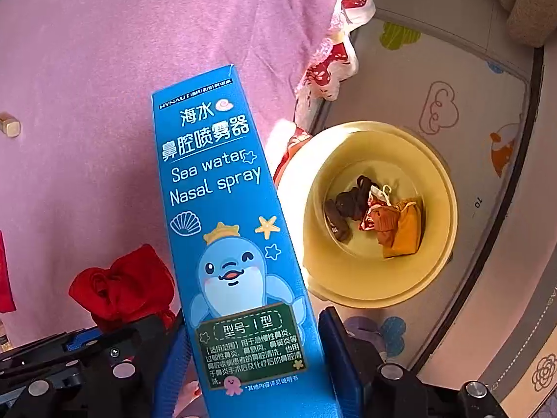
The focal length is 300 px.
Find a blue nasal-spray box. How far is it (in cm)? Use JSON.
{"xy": [269, 397], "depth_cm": 9.2}
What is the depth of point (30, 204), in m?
0.398
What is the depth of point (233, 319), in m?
0.100
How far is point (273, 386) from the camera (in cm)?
9.3
